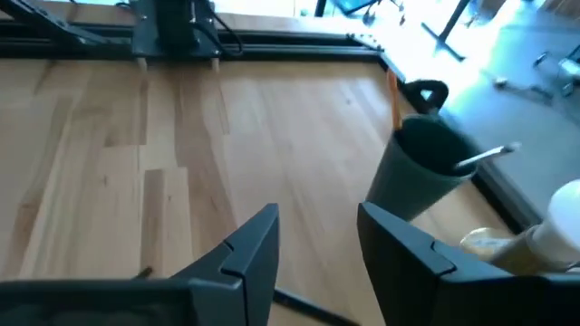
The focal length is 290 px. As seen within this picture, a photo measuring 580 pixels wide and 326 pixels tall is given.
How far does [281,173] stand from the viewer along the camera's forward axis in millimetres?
350

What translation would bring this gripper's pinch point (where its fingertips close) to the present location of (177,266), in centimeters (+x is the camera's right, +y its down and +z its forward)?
(-11.6, 7.4, 14.9)

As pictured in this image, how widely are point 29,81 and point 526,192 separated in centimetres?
213.0

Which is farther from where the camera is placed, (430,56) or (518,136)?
(430,56)

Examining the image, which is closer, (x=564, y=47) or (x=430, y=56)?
(x=430, y=56)

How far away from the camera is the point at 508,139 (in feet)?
6.54

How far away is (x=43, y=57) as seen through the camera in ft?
1.33

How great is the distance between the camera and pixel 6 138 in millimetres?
312

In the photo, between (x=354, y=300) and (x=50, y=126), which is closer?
(x=354, y=300)

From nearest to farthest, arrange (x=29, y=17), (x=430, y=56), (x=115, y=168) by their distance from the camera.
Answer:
(x=115, y=168) < (x=29, y=17) < (x=430, y=56)

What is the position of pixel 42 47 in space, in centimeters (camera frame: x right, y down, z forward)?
(-34.8, -15.8, 39.9)

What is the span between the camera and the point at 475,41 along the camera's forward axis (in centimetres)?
307.2

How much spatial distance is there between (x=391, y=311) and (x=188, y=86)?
42.0 centimetres

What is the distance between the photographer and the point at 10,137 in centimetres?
31.4

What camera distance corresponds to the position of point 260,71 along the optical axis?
48.4 centimetres

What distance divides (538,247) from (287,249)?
215 mm

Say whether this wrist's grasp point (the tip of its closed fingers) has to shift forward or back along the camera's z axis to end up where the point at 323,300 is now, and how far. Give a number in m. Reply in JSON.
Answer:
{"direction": "forward", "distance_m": 0.153}

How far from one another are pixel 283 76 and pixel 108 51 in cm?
26.0

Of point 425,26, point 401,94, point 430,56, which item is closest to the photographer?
point 401,94

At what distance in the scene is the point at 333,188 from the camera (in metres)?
0.35

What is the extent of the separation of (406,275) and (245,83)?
426 mm

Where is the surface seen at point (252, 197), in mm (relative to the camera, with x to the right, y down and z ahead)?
(-47, 38, 321)

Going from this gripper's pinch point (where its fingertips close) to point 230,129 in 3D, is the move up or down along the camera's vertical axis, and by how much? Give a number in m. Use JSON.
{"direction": "up", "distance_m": 0.063}

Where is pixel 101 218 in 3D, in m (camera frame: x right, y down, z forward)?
(-0.183, 0.053, 0.274)

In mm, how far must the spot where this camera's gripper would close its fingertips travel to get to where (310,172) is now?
250

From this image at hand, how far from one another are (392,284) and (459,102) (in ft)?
8.13

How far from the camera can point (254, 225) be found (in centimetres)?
8.4
